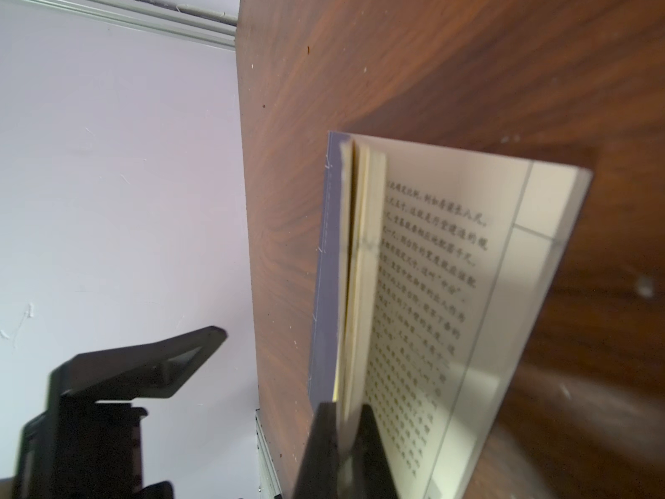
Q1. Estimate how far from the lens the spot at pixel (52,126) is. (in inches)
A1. 18.3 inches

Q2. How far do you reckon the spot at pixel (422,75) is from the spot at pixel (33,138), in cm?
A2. 63.8 centimeters

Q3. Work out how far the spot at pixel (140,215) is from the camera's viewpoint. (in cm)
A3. 51.7 centimeters

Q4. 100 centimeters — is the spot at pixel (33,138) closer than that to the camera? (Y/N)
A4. Y

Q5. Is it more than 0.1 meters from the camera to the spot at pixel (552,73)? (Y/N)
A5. N

